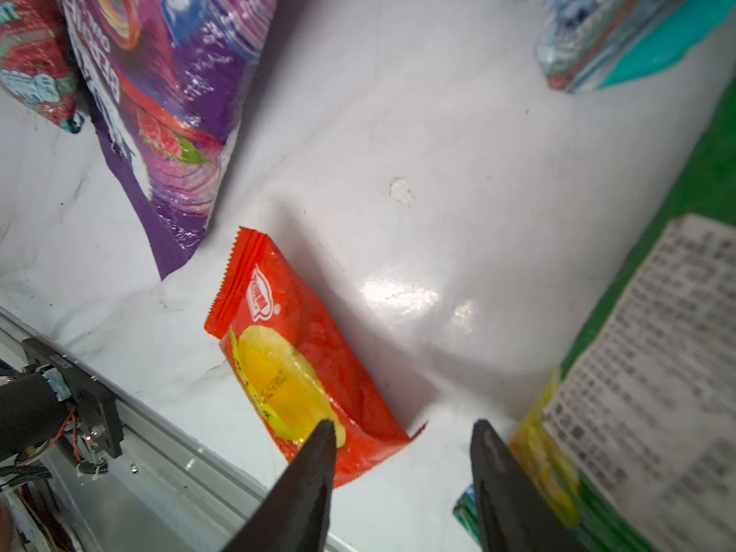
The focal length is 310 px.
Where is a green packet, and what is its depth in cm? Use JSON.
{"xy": [720, 317], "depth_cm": 5.7}
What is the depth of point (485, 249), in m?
0.095
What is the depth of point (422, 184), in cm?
9.9
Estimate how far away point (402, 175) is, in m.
0.102
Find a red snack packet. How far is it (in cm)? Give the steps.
Pixel: (302, 376)
Endpoints: (228, 266), (364, 472)
Size in the image = √((364 - 228)² + (472 - 266)²) = 247 px
Actual size ≈ 9.1 cm
Depth = focal length · actual size / size in the image = 310 · 9.1 / 247 = 11.4 cm
